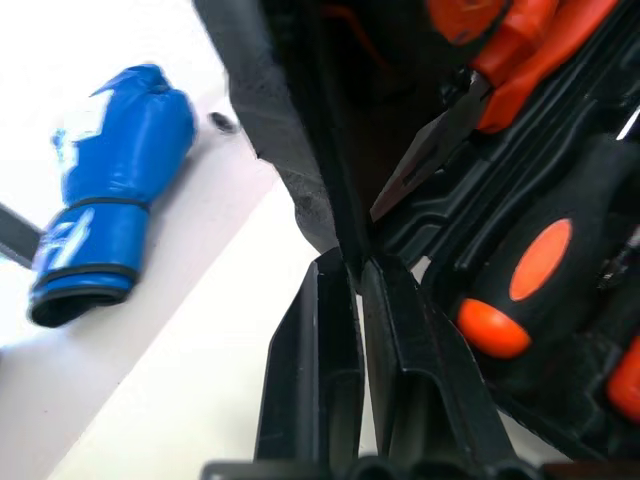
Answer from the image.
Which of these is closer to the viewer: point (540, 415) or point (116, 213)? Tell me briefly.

Comparing how far point (540, 415) and point (116, 213) are from the camera, the nearer is point (540, 415).

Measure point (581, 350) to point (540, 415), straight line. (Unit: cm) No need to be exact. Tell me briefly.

From point (581, 350) to point (540, 415) it is 2 cm.

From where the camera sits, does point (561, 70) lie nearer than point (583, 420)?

nope

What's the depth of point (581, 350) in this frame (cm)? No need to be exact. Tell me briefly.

The camera sees point (581, 350) at a depth of 11 cm.

